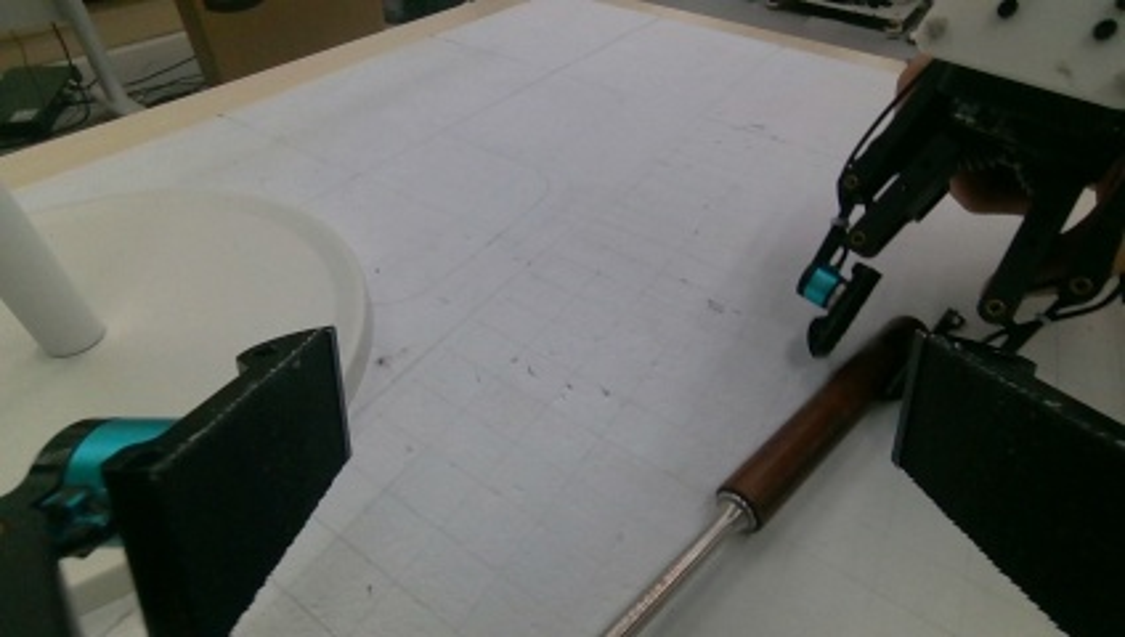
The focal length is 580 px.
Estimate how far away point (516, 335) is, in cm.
24.3
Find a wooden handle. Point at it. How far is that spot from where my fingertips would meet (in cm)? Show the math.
Where the fingertips would meet: at (611, 356), depth ≈ 11.4 cm
Wooden handle: at (768, 479), depth ≈ 18.7 cm
Forward = object depth - fingertip depth = 18.7 - 11.4 = 7.3 cm
Right of the fingertips ≈ 5.7 cm
Down from the fingertips ≈ 4.5 cm
Distance = √(forward² + right² + down²) = √(7.3² + 5.7² + 4.5²) = 10.3 cm
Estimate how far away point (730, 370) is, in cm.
23.6
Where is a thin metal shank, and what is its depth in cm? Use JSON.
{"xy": [733, 518], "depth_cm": 18.5}
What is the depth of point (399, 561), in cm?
17.1
